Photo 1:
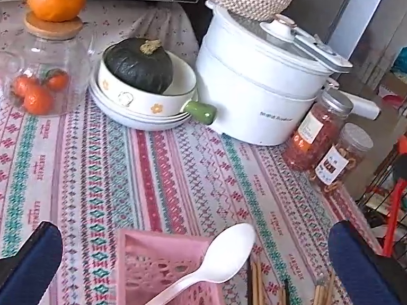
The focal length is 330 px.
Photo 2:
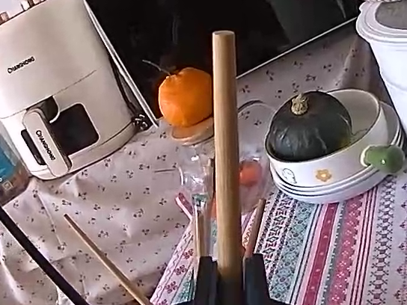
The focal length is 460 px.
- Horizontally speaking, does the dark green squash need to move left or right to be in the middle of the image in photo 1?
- Right
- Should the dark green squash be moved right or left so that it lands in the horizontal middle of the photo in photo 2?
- Left
